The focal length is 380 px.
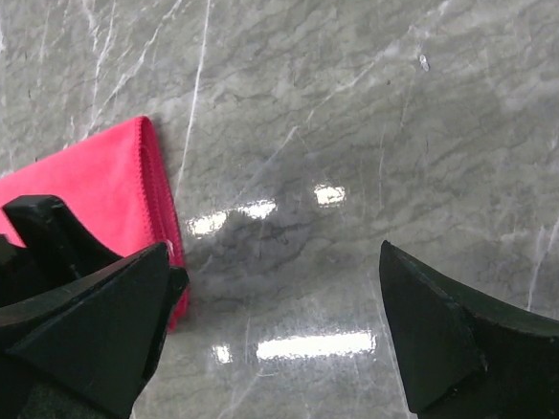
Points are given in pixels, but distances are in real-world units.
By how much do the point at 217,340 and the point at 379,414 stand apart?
0.114m

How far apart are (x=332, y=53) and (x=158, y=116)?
14.0 centimetres

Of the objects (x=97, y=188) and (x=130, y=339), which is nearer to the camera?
(x=130, y=339)

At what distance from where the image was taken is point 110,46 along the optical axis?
31.3 centimetres

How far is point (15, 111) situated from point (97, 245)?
0.976ft

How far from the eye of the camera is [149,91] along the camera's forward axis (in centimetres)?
29.4

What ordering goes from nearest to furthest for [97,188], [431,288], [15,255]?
[431,288] → [15,255] → [97,188]

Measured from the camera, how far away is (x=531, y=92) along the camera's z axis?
0.619 ft

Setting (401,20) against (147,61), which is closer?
(401,20)

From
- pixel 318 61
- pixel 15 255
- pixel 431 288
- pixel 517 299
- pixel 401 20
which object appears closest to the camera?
pixel 431 288

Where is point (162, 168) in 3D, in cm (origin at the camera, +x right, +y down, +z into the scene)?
(-8.7, -3.0, 28.2)

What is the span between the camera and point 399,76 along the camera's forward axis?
0.710 ft

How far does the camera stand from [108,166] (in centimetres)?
28.5

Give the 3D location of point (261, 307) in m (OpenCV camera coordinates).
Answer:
(-0.012, 0.064, 0.248)

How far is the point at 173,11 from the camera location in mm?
287

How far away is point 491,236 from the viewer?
19.4cm

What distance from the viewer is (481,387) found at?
7.0cm

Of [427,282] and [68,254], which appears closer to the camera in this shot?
[427,282]

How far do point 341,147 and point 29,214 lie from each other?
0.164 m

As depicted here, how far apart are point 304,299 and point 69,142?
0.249 m

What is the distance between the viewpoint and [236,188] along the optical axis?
259mm

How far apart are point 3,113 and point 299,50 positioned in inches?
12.31

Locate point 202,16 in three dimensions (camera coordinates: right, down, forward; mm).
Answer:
(-57, -142, 276)
